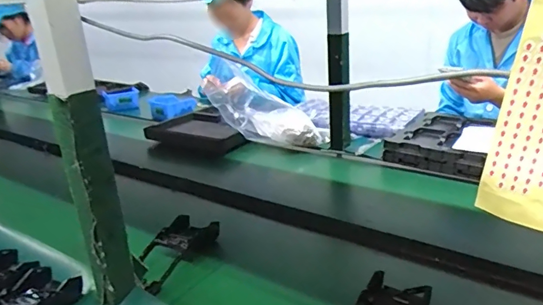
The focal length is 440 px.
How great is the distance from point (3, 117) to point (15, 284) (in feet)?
5.506

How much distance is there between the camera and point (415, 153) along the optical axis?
1010 mm

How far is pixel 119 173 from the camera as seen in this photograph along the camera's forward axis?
1.168 meters

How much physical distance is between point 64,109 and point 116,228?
0.568 ft

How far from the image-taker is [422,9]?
1.832 metres

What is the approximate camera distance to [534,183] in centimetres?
28.3

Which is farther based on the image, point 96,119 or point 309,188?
point 309,188

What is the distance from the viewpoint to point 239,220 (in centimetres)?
87.7

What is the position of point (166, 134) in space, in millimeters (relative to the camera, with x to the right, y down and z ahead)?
(-313, -53, 1346)

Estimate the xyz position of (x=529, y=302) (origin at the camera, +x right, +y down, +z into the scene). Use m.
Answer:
(0.355, 0.207, 0.596)

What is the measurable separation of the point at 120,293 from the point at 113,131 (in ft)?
3.038

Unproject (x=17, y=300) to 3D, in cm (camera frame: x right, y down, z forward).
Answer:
(-35.2, 20.6, 63.6)

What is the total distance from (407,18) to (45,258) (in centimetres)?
161.8

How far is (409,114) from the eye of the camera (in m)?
1.301

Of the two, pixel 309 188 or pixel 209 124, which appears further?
pixel 209 124

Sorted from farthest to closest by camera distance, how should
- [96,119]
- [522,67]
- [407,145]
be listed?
[407,145] → [96,119] → [522,67]

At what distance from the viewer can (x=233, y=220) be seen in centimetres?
87.2

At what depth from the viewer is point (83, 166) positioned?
57.2 cm

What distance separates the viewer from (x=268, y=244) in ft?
2.692

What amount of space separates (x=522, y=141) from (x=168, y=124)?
1270mm

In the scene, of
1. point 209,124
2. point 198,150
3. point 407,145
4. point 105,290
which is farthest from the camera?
point 209,124

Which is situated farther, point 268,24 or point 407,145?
point 268,24

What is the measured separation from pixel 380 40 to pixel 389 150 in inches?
37.43
